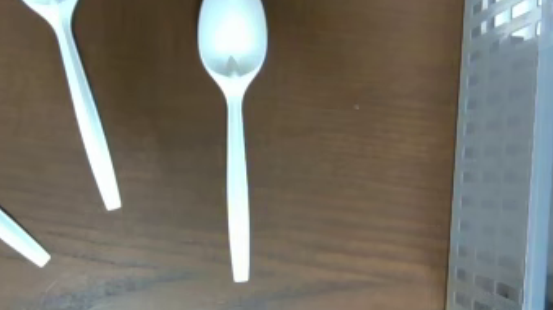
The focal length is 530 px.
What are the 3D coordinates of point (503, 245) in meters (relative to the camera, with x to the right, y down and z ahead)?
(0.110, 0.045, 0.271)

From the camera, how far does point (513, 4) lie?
28.1 cm

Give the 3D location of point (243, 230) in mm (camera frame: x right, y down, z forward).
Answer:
(-19, 43, 296)

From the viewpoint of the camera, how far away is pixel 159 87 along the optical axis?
0.29m

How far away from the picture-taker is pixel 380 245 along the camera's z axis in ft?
1.03

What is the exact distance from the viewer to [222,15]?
0.29 metres

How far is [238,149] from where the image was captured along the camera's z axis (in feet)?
0.97

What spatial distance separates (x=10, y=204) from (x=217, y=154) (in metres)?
0.12

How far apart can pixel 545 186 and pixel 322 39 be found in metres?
0.14

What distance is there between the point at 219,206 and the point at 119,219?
55 mm

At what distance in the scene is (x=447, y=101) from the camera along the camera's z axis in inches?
12.80

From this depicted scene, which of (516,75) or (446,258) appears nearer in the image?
(516,75)

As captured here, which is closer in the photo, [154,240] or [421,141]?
[154,240]

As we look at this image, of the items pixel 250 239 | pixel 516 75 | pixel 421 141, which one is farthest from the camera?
pixel 421 141

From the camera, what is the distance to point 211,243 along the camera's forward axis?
292 mm

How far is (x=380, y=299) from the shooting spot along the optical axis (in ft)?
1.02

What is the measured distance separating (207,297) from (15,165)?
127mm

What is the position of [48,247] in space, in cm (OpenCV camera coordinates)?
(-12.3, 5.0, 27.3)

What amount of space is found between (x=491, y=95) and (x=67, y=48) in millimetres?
228

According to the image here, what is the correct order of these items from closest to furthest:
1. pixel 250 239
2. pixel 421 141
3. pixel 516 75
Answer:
pixel 516 75 → pixel 250 239 → pixel 421 141

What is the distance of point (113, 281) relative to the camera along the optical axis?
11.01 inches

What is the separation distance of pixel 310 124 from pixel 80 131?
128 mm

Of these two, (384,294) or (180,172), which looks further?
(384,294)
